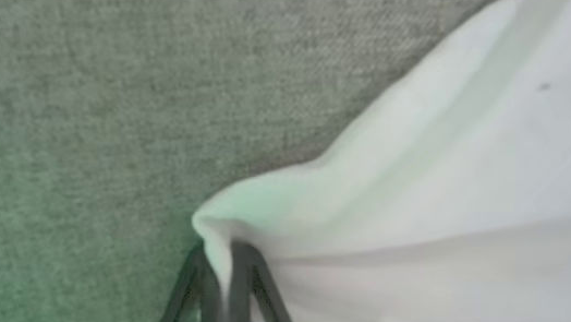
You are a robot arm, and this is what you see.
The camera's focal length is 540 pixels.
Query: Straight-line distance, the surface at <438, 214> to the surface at <262, 138>?
Result: Roughly 38 mm
Query: Please report the distance between the lens and the surface at <262, 138>.
Result: Roughly 95 mm
Query: How far would I have to move to get from the surface at <494, 106> to the surface at <378, 102> in a straight line?
Result: Roughly 23 mm
Query: How far off is the surface at <494, 106> from whoever took this picture?
Result: Roughly 104 mm
Query: depth from camera for the surface at <378, 102>
Result: Roughly 100 mm
Query: Give me the range from the camera to the surface at <539, 180>.
Result: Roughly 109 mm
Query: What's the camera's distance to the surface at <311, 155>?
Result: Roughly 97 mm
Query: The surface at <478, 249>: more than 50 mm from the lens or not?
Result: Yes
